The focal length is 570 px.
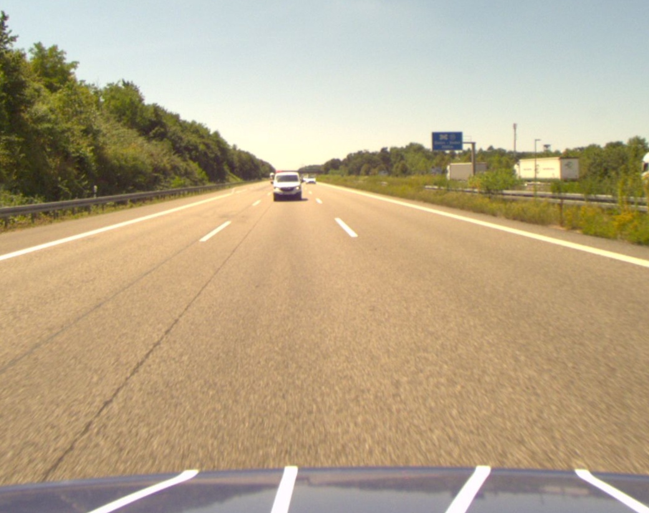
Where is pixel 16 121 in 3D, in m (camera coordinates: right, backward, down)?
(-15.82, -27.51, -6.87)

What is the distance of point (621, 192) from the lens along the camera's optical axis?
13.6m

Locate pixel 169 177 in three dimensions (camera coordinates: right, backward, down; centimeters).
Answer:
(-1530, -5442, -784)

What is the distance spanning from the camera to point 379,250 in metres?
12.1

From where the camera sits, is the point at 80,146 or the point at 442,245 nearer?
the point at 442,245

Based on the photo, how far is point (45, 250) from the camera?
13.8 meters

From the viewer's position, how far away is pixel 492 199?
21.7 meters

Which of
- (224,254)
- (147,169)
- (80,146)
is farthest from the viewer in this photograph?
(147,169)

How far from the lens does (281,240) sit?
14438mm

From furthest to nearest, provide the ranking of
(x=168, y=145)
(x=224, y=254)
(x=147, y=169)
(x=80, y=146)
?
(x=168, y=145) > (x=147, y=169) > (x=80, y=146) > (x=224, y=254)

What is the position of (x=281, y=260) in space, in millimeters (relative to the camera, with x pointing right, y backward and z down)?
(-857, -10966, 43)

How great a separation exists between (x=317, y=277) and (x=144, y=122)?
56.8 metres

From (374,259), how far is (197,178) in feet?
196

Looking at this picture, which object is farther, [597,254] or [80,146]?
[80,146]

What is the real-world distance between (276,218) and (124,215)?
26.9 ft

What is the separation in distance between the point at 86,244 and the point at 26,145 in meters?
14.9

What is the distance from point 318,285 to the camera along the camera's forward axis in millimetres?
8634

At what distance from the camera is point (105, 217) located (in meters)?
24.5

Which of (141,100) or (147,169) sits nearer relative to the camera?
(147,169)

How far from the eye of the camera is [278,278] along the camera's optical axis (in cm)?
925

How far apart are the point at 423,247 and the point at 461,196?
1291cm

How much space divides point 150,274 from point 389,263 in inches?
168

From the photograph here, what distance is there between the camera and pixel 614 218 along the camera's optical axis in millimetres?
13701
